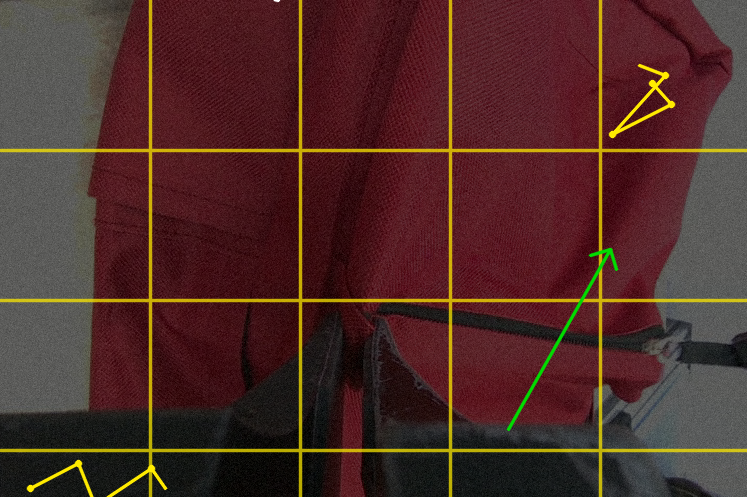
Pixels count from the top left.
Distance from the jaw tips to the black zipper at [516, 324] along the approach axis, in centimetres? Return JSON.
{"estimate_cm": 1.3}
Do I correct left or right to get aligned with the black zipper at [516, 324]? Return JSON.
{"estimate": "right"}
